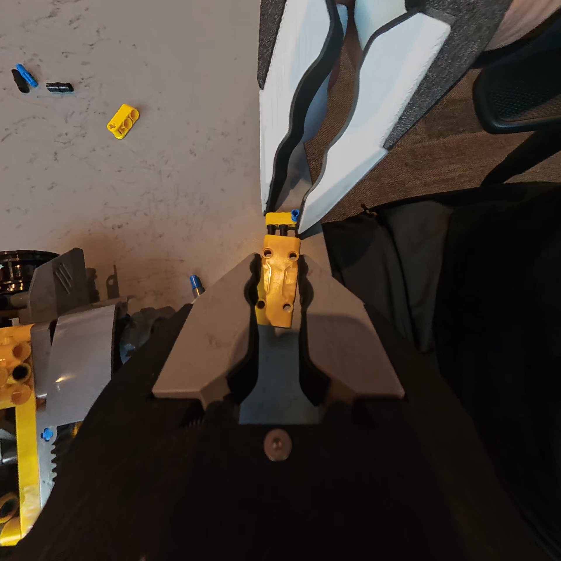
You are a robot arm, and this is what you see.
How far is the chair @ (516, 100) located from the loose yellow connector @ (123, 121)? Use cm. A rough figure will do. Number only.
33
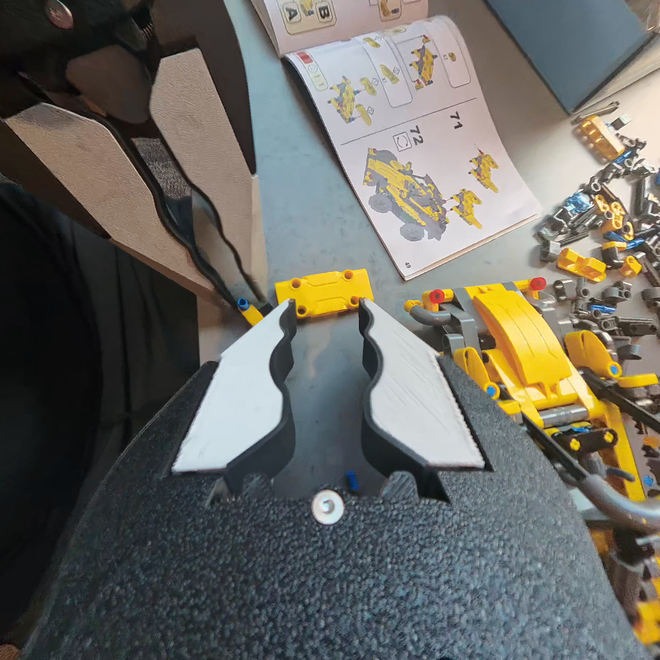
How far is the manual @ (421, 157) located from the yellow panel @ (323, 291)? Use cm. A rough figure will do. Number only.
13
